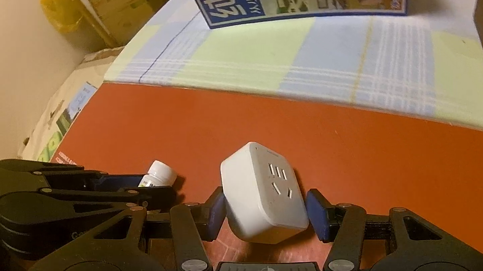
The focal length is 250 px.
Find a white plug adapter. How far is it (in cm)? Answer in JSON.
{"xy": [261, 189], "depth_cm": 11.7}
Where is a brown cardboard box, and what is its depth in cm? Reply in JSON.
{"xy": [127, 1], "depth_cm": 89.4}
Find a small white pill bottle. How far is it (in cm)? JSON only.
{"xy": [159, 174], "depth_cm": 19.2}
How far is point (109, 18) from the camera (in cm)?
99.5
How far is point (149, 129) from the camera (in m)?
0.265
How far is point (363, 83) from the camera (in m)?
0.217
